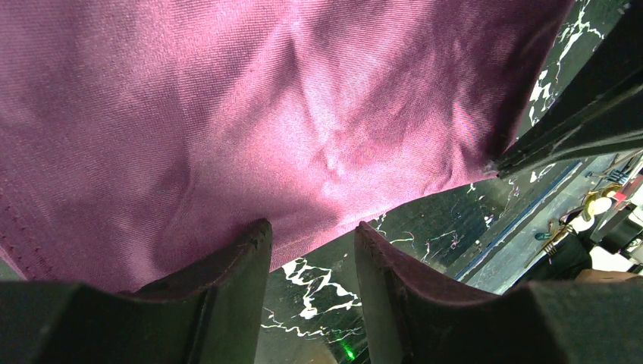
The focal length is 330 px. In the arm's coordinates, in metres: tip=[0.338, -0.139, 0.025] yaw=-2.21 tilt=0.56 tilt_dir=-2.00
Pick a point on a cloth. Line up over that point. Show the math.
Cloth: pixel (204, 115)
Spot straight below the gripper: (302, 214)
Offset right in the picture ~ -0.032 m
Offset up in the picture ~ 0.062 m
Picture right, in the arm's axes = (cos(yaw), sin(yaw)) = (cos(-2.21), sin(-2.21)) = (-0.597, -0.803)
Picture up, in the arm's axes = (-sin(yaw), cos(yaw)) = (0.803, -0.597)
Move = offset right * picture right + offset up * picture up = -0.032 * (-0.597, -0.803) + 0.062 * (0.803, -0.597) = (0.069, -0.011) m
New position = tip + move = (0.338, -0.139) + (0.069, -0.011) = (0.407, -0.150) m
Length of the move = sqrt(0.069**2 + (-0.011)**2) = 0.070 m
Lined up to begin with (within 0.02 m)? 0.070 >= 0.02, so no
